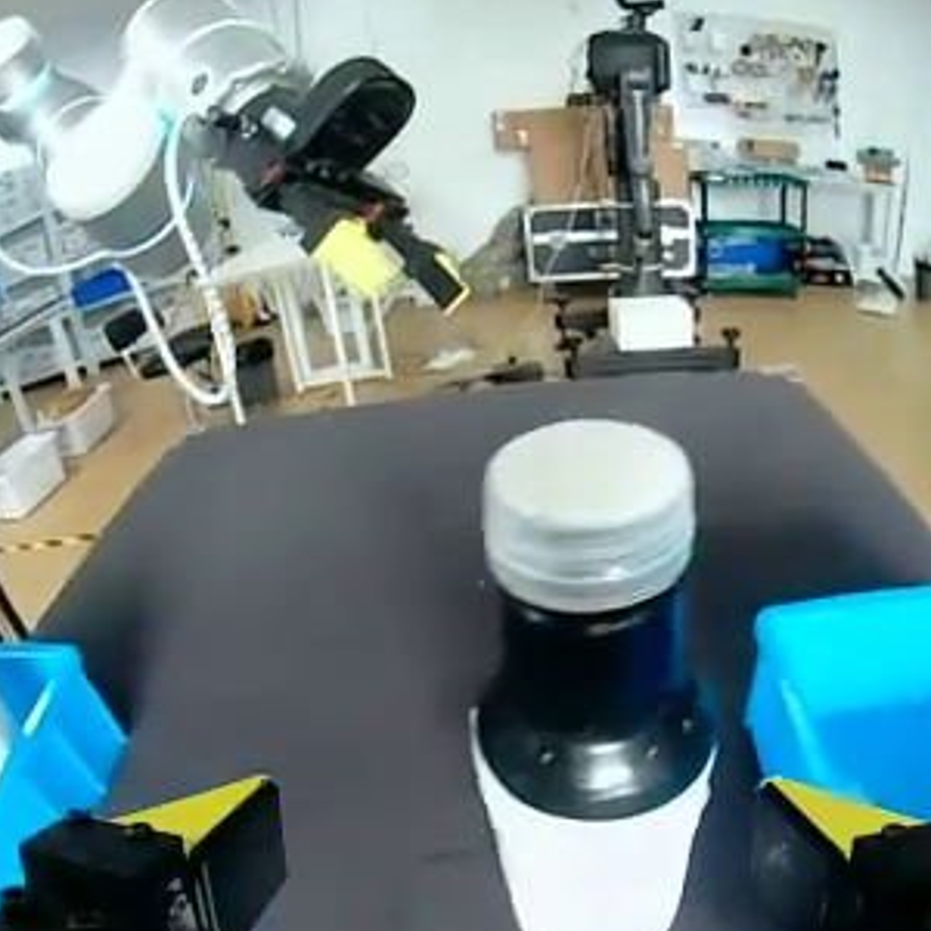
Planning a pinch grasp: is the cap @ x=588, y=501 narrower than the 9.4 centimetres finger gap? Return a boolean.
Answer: True
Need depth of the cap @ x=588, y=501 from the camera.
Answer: 11.6 centimetres.
